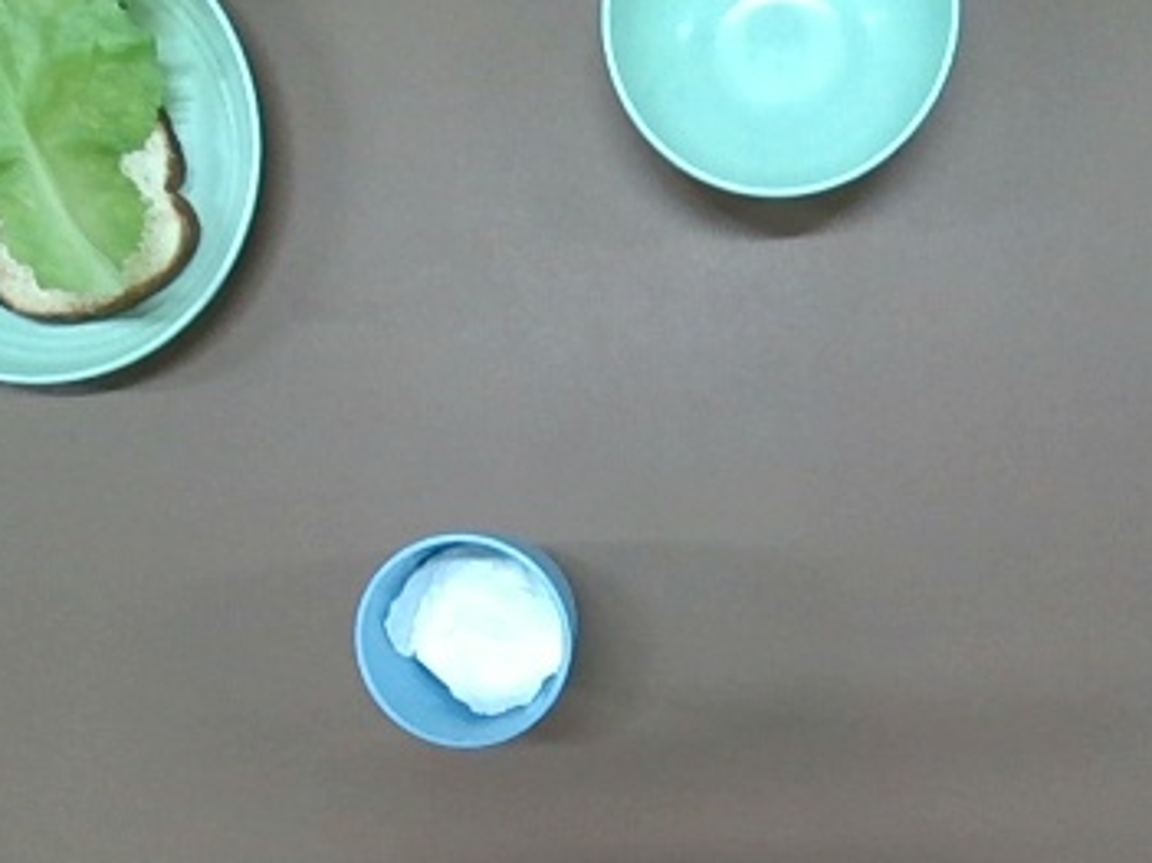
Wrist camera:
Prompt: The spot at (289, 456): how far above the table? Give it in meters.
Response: 0.000 m

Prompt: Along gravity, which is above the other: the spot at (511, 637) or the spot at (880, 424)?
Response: the spot at (511, 637)

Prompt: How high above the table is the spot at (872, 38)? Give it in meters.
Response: 0.016 m

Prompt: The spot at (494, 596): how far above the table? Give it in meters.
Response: 0.035 m

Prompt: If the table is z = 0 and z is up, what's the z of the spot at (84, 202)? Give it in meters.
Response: 0.031 m

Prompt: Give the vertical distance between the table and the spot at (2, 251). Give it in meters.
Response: 0.023 m

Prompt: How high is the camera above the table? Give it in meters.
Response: 0.557 m

